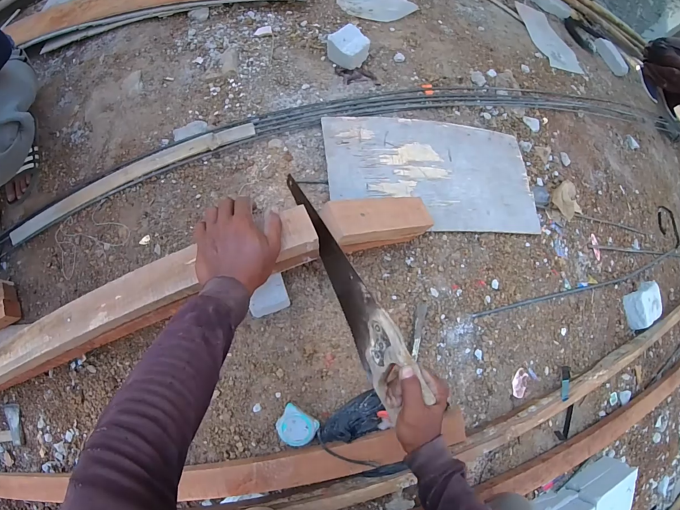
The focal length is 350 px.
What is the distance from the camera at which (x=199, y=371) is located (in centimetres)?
27.4

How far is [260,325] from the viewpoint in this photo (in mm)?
571

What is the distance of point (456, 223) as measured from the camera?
2.263 ft

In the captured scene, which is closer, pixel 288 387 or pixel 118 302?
pixel 118 302

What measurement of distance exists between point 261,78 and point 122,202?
410 millimetres

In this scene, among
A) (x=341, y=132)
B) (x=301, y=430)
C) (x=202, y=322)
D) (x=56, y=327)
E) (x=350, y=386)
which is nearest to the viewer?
(x=202, y=322)

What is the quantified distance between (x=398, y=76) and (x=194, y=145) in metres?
0.51

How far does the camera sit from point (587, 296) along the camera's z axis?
29.23 inches

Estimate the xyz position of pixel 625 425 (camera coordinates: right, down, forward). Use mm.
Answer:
(780, 405, 594)

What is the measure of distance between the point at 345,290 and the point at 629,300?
906mm

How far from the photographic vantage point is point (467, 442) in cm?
53.4

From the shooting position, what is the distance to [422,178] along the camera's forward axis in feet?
2.26

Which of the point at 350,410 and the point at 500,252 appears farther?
the point at 500,252

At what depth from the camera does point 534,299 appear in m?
0.70

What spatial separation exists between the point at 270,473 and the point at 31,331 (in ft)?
1.54

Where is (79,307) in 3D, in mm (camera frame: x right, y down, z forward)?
(-384, 61, 399)

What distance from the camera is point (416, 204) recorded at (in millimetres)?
577

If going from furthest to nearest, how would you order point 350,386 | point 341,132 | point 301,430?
point 341,132 → point 350,386 → point 301,430

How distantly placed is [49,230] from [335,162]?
24.93 inches

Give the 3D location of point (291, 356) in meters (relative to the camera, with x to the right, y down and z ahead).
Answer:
(-0.084, 0.174, 0.574)

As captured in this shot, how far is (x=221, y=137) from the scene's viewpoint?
0.64 meters

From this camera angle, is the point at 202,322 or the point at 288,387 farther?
the point at 288,387

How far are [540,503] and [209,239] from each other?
85.1 centimetres
